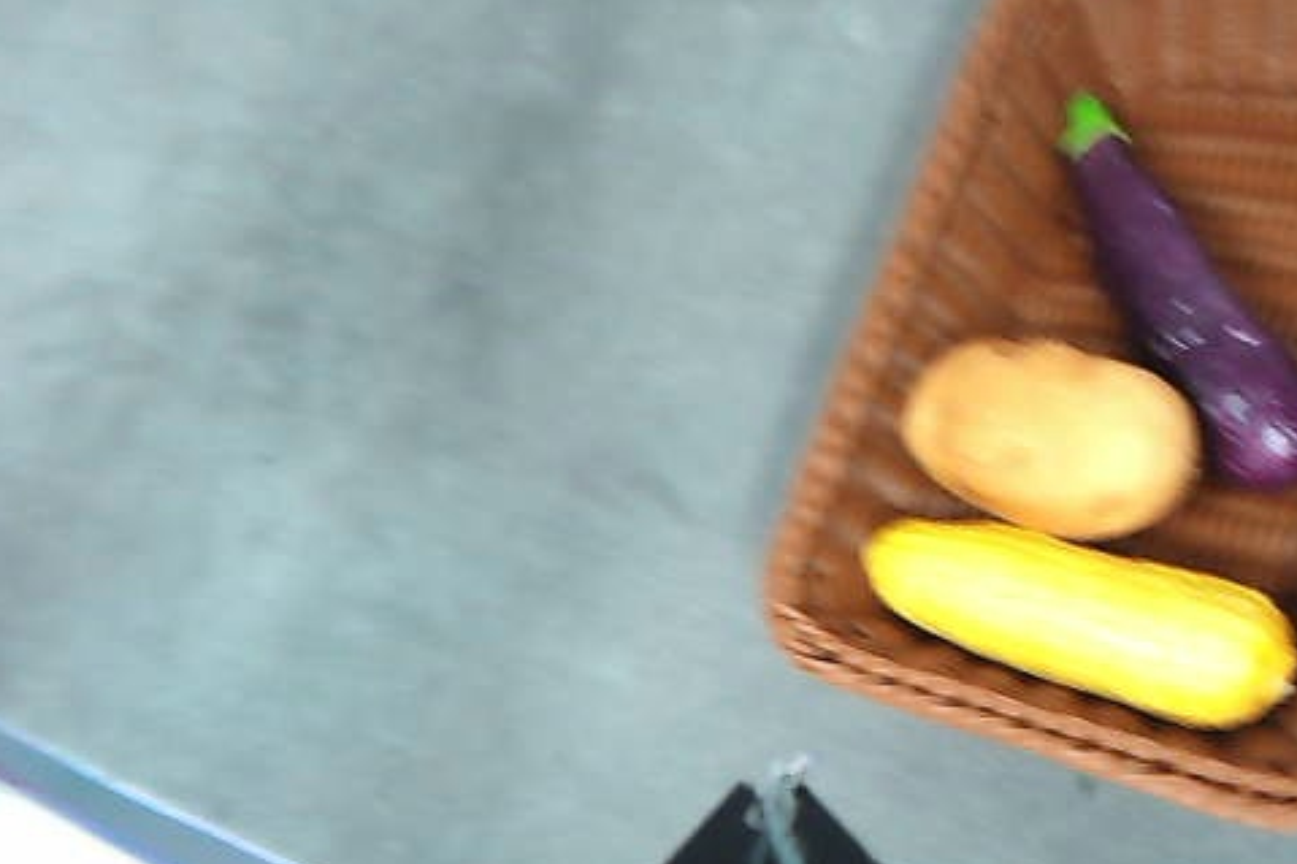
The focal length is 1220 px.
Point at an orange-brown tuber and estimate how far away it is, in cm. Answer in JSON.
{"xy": [1049, 437], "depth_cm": 36.6}
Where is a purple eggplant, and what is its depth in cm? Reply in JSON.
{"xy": [1192, 320], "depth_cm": 38.1}
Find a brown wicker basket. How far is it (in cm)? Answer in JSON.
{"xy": [1252, 90], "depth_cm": 44.4}
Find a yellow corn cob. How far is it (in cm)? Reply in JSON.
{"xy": [1081, 624], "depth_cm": 36.4}
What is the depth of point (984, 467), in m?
0.377
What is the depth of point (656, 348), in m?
0.505
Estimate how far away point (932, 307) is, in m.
0.414
